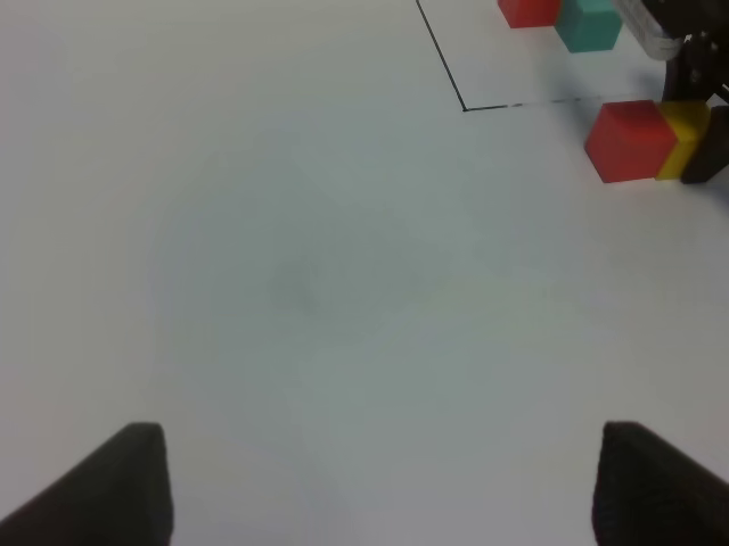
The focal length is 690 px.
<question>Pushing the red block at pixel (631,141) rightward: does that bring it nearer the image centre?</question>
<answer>no</answer>
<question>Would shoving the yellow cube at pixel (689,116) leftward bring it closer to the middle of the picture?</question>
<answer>yes</answer>
